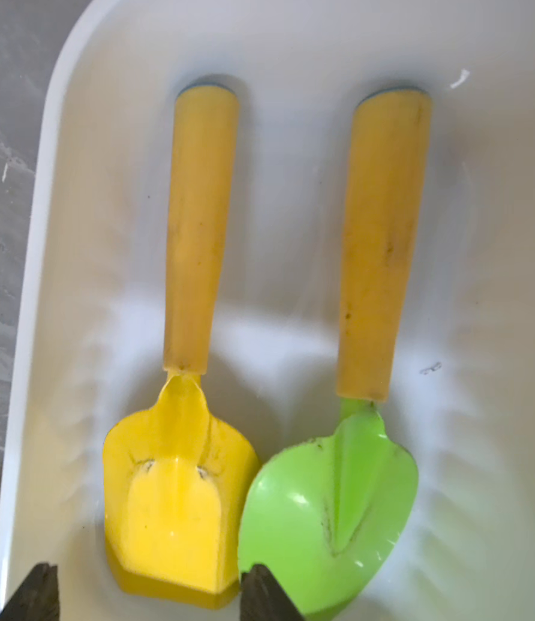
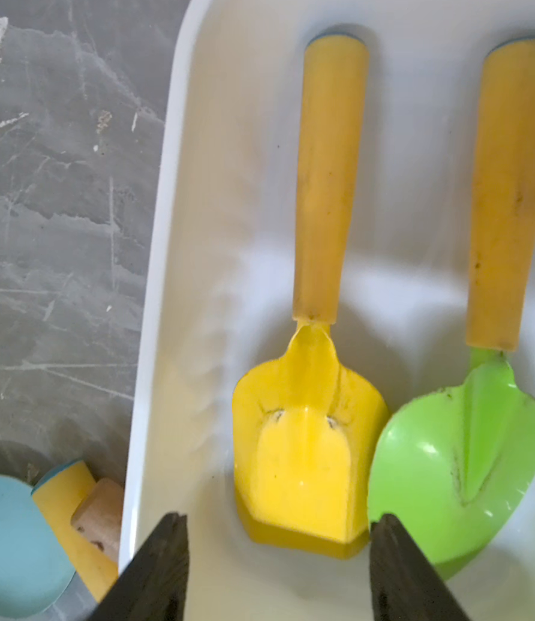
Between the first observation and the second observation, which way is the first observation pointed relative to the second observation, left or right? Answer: right
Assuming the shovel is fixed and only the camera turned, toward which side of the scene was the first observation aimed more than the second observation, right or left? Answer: right
